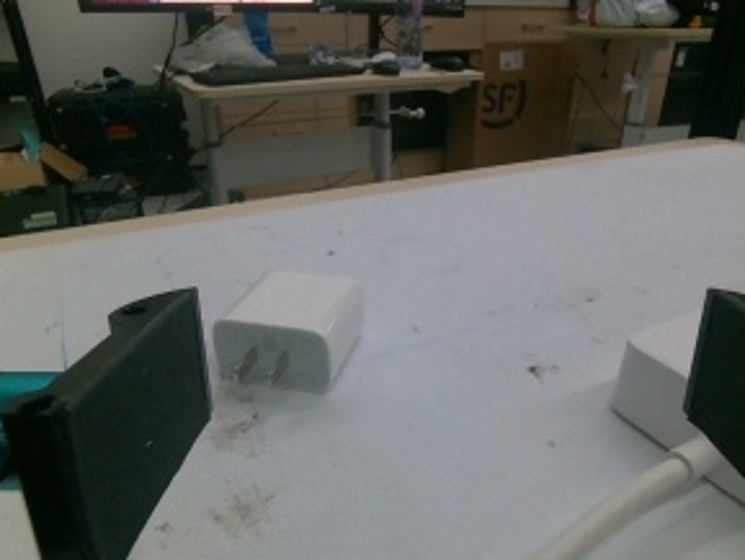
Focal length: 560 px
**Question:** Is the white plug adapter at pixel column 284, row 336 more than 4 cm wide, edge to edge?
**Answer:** yes

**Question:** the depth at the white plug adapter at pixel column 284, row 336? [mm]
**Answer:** The white plug adapter at pixel column 284, row 336 sits about 206 mm away.

